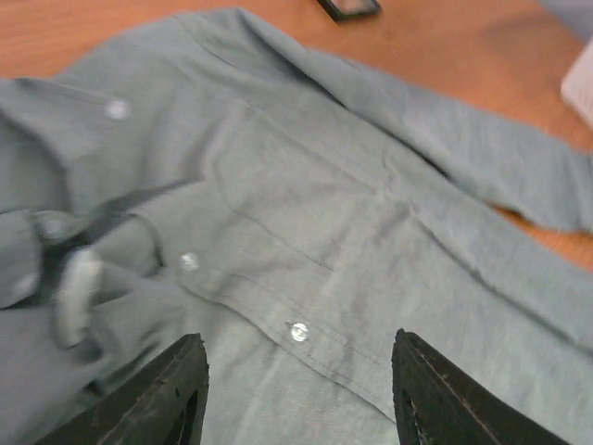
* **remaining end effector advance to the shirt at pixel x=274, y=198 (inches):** 7.5
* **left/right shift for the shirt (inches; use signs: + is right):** -0.7
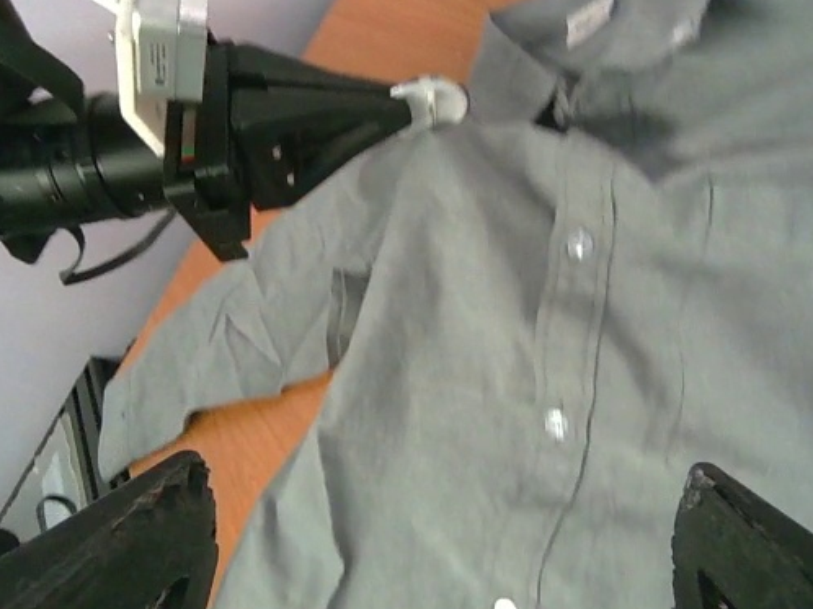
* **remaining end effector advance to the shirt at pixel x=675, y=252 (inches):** 7.5
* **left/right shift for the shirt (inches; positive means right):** +4.1
